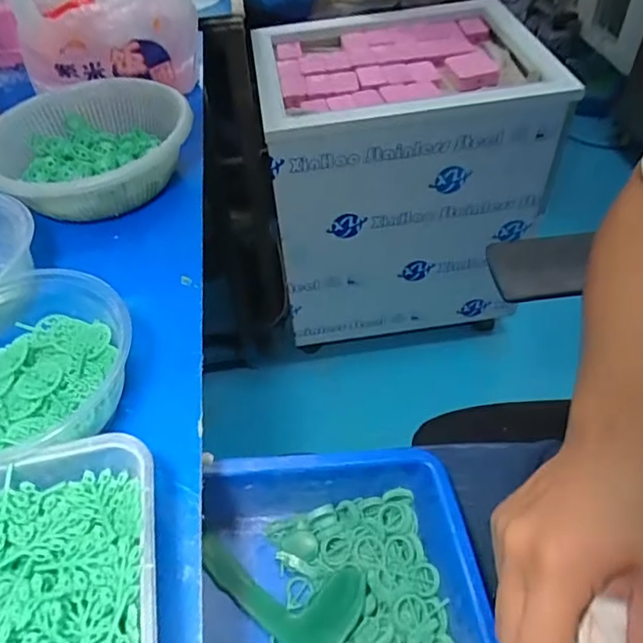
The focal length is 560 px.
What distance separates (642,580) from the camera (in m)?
0.232

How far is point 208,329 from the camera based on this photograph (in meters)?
1.305

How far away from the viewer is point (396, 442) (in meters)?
1.381

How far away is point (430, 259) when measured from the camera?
3.677 feet

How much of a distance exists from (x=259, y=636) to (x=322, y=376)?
36.26 inches

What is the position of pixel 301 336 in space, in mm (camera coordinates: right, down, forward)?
(-45, 33, 1260)

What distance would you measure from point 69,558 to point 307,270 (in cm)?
87.7

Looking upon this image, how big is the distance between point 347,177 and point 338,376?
526 mm

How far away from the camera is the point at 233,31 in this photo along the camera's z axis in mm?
828

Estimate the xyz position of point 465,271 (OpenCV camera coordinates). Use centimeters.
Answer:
(29.4, -10.2, 116.1)

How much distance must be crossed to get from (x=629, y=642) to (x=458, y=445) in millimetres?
305

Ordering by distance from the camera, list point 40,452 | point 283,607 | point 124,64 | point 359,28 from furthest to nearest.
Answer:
point 359,28, point 124,64, point 283,607, point 40,452

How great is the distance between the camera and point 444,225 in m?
1.062

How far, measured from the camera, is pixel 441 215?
1042 millimetres

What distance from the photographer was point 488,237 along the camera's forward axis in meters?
1.098

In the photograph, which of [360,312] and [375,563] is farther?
[360,312]

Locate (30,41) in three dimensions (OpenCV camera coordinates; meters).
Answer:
(-0.298, -0.287, 0.561)

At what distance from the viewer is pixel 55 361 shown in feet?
1.146

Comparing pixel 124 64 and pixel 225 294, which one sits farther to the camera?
pixel 225 294

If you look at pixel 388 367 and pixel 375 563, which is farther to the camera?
pixel 388 367

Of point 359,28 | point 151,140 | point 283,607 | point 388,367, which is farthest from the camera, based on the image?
point 388,367

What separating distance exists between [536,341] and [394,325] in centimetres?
34.5

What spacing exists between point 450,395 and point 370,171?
0.651m
